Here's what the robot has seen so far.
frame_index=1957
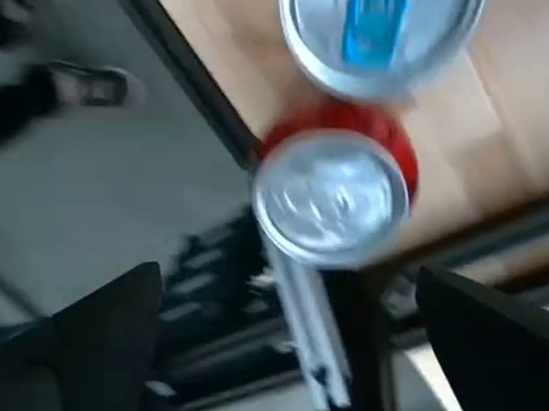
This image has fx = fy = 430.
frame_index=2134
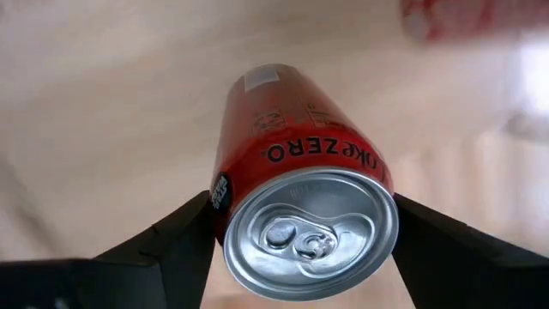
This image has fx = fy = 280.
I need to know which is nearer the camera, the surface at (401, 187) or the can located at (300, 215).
can located at (300, 215)
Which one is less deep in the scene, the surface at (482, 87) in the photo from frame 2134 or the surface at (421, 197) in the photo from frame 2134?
surface at (482, 87) in the photo from frame 2134
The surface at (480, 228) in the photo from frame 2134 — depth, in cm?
31.0
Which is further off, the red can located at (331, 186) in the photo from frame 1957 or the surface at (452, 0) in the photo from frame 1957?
red can located at (331, 186) in the photo from frame 1957
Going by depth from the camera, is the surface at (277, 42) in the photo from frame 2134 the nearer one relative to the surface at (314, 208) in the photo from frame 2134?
no
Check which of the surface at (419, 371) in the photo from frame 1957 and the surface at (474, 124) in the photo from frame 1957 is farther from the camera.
surface at (419, 371) in the photo from frame 1957
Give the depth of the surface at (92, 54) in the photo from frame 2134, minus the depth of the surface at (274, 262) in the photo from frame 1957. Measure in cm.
-6.4
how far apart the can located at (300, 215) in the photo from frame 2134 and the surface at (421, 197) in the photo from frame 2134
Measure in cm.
25.7
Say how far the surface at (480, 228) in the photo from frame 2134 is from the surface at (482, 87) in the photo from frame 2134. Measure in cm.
17.7
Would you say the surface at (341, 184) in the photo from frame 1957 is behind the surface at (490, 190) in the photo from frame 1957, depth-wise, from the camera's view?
no
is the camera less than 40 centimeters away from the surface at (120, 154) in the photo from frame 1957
no
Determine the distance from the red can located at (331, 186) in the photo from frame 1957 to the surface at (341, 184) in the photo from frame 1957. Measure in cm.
0.3
